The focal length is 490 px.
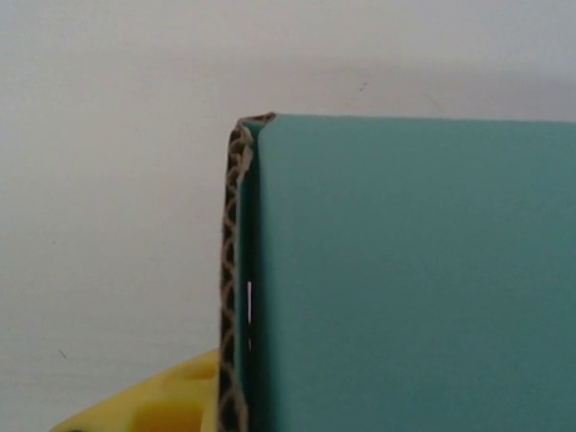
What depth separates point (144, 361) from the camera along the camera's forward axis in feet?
0.588

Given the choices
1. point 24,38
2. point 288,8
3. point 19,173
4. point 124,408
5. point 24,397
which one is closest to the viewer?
point 124,408

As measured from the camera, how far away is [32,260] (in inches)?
7.32

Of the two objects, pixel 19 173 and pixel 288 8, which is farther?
pixel 288 8

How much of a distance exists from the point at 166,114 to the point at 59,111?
47 millimetres

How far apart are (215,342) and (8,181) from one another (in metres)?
0.108

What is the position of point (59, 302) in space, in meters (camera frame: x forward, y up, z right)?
(0.182, -0.032, -0.086)

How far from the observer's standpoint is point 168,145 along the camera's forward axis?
214 millimetres

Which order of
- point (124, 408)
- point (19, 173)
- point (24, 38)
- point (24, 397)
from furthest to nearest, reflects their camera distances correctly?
point (24, 38)
point (19, 173)
point (24, 397)
point (124, 408)

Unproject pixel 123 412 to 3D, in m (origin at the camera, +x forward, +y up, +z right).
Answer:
(0.068, -0.027, -0.023)

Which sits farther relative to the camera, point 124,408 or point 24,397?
point 24,397

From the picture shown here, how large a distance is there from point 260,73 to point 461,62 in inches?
4.20

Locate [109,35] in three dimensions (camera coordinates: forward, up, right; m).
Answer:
(0.231, 0.088, -0.087)

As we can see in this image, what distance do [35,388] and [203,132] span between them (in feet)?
0.398

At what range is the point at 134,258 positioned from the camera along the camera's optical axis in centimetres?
19.3

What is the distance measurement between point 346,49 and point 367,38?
0.047ft

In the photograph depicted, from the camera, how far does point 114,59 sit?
0.226 m

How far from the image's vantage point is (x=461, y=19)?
10.66 inches

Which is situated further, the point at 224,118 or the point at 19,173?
the point at 224,118

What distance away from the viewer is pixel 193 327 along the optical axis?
187 millimetres

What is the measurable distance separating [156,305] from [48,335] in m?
0.040

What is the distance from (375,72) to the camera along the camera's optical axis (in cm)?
24.7

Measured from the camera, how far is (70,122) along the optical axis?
8.28 inches
